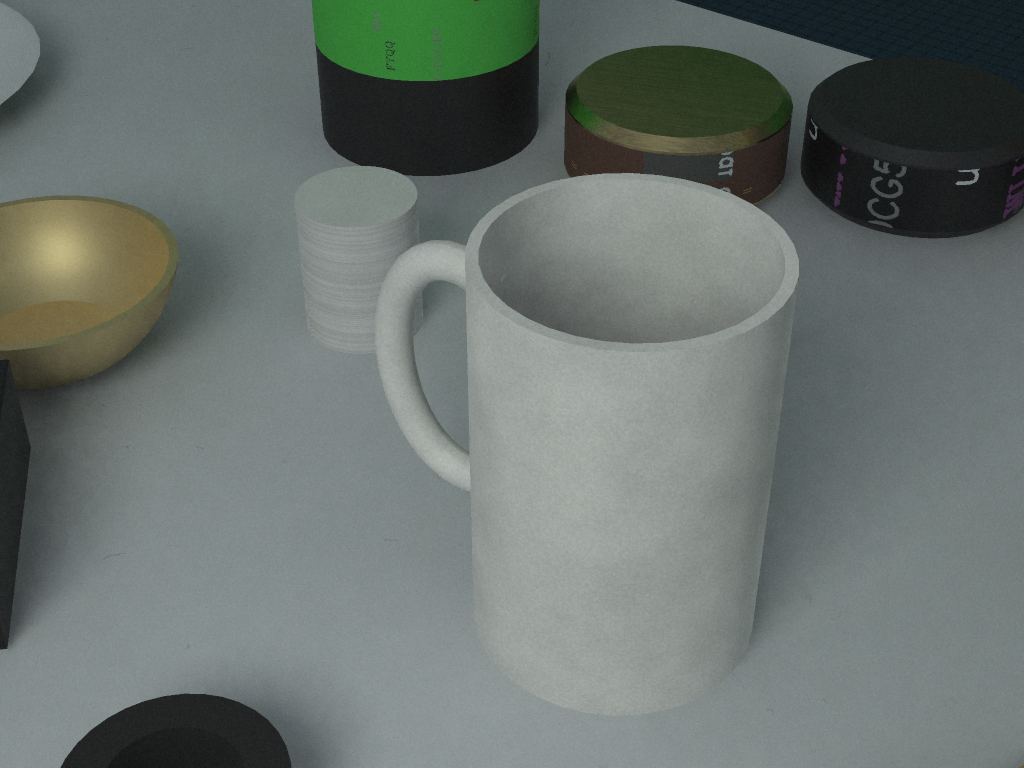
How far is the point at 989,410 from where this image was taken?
0.47 meters

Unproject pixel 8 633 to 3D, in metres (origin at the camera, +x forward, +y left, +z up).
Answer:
(0.393, 0.130, -0.064)

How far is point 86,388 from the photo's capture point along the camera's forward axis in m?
0.48

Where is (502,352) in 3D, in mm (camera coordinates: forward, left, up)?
(323, 2, 7)

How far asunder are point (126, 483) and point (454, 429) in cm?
9.8

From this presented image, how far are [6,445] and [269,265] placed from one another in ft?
0.47

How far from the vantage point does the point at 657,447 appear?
0.32 metres

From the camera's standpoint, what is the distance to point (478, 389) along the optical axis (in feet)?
1.12

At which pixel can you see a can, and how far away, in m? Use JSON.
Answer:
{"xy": [916, 147], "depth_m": 0.532}

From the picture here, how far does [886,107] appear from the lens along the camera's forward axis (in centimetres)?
55.6

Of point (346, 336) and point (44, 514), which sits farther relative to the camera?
point (346, 336)

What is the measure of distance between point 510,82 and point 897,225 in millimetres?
154

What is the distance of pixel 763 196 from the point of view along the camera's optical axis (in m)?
0.56

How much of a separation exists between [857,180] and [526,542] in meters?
0.25

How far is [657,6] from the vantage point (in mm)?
717

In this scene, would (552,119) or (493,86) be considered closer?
(493,86)

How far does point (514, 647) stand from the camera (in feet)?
1.23

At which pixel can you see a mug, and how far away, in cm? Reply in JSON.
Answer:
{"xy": [609, 432], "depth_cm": 32.0}

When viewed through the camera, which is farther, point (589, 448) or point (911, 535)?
point (911, 535)
